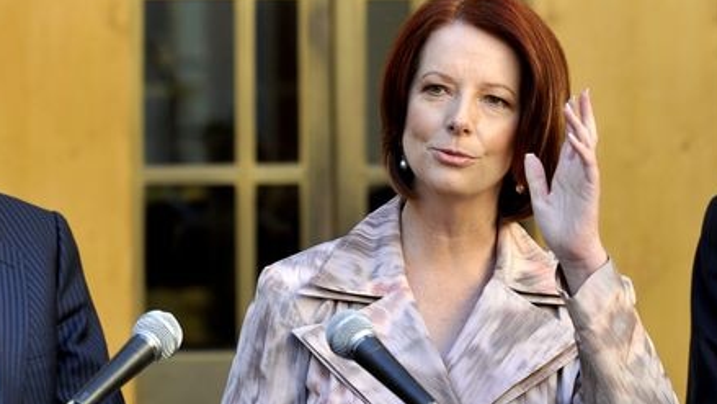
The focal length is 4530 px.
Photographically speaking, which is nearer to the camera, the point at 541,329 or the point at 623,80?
the point at 541,329

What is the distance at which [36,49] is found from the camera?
11526 mm

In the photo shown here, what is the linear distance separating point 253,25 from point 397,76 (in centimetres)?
463

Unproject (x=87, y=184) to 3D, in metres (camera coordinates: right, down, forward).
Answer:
(-0.69, -0.05, 11.56)

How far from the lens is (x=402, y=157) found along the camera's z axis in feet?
23.8

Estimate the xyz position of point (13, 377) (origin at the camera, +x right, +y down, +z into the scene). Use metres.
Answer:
(-0.55, 0.28, 7.22)

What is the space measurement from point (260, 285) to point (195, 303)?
463cm

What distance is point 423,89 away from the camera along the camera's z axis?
278 inches

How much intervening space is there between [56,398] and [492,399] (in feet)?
2.99

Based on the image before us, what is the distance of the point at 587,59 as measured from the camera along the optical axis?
1167cm

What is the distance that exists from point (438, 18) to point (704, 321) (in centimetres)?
91

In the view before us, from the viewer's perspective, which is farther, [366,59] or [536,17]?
[366,59]

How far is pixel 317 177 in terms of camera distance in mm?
11744

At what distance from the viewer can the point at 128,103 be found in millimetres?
11585

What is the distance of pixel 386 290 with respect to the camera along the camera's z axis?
23.0 ft

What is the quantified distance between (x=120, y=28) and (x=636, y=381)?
16.9ft

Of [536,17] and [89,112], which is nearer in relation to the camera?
[536,17]

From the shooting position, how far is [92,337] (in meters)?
7.63

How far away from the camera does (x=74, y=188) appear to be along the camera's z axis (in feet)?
37.9

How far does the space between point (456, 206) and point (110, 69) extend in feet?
14.9

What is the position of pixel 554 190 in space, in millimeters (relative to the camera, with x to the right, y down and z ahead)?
(281, -16, 6501)
